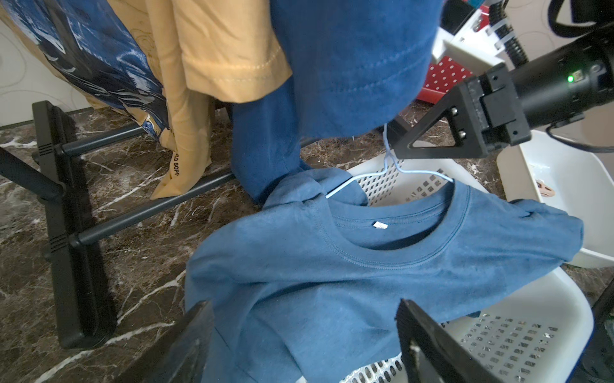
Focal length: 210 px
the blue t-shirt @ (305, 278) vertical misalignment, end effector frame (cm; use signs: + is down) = 8
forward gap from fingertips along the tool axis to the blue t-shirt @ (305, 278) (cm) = 9
